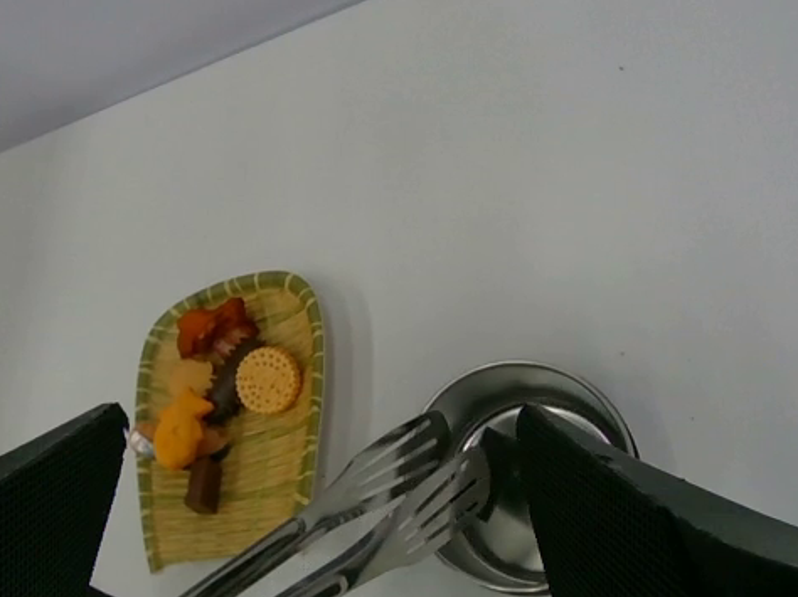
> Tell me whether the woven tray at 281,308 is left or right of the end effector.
Left.
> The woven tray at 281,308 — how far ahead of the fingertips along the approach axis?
24.9 cm.
